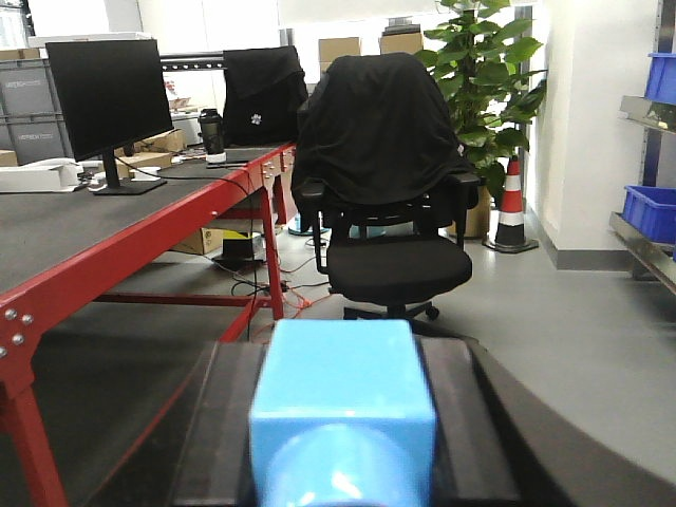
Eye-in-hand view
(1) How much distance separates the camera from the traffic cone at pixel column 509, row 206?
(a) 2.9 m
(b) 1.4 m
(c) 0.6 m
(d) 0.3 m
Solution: (a)
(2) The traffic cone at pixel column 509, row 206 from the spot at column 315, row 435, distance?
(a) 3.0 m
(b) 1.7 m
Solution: (a)
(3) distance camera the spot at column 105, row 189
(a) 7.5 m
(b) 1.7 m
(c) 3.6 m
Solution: (b)
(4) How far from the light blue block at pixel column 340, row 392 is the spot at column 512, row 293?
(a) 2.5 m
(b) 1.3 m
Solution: (a)
